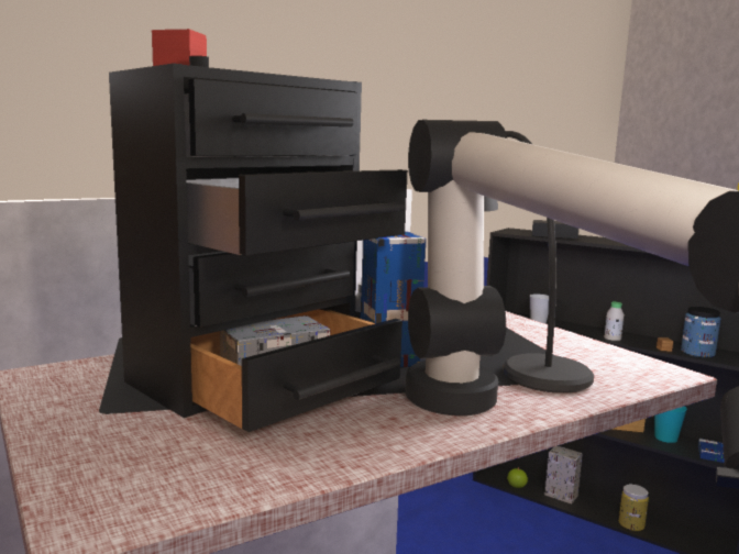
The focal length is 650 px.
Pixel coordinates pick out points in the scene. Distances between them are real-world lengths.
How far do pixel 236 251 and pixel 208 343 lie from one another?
0.21 m

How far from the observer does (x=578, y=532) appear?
2.16m

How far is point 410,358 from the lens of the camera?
97.0cm

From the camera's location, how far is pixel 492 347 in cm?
81.8

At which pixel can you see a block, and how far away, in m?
[177, 45], 0.764 m

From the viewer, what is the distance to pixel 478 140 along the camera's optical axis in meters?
0.76

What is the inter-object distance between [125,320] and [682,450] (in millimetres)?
1841

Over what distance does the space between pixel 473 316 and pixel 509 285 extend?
1669mm

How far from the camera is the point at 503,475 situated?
2482 millimetres

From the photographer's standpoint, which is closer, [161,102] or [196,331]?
[161,102]

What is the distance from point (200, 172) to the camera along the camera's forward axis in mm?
900

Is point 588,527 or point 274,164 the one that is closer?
point 274,164

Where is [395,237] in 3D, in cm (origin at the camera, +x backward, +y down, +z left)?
(-93.2, -5.6, -3.6)

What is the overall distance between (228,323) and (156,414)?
0.14m

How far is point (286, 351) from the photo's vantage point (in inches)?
28.56

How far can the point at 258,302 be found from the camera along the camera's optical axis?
0.80 m

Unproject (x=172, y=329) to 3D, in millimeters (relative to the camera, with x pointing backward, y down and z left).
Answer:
(-755, 62, 234)

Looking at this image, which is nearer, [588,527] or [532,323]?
[532,323]
